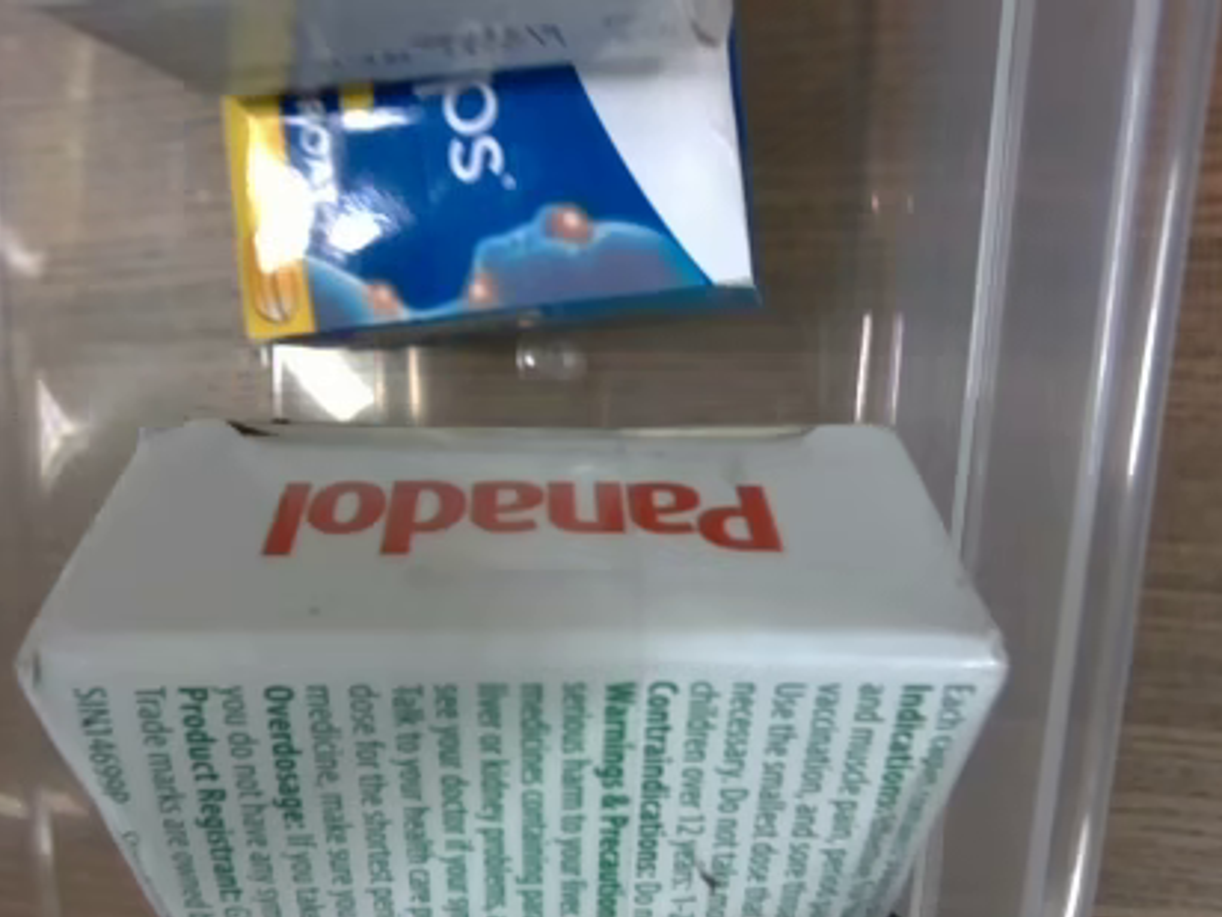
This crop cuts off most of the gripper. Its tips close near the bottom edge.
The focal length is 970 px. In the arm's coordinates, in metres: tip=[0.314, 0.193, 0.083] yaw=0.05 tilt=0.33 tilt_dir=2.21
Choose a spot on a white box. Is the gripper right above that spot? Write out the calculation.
White box: pixel (514, 698)
Going straight down, the gripper lands at: (552, 883)
Error right in the picture ≈ 0.006 m, after correcting for the viewing angle (in raw pixels, the point is left of the landing spot)
Error up in the picture ≈ 0.032 m
Picture right, in the arm's axes = (cos(yaw), sin(yaw)) = (cos(0.05), sin(0.05)) = (0.999, 0.050)
Picture up, in the arm's axes = (-sin(yaw), cos(yaw)) = (-0.050, 0.999)
Move = error right * picture right + error up * picture up = 0.006 * (0.999, 0.050) + 0.032 * (-0.050, 0.999) = (0.004, 0.032) m
Target = tip + move = (0.314, 0.193) + (0.004, 0.032) = (0.318, 0.225) m
Distance to move = sqrt(0.004^2 + 0.032^2) = 0.032 m
Lined up (within 0.02 m)? 0.032 >= 0.02, so no
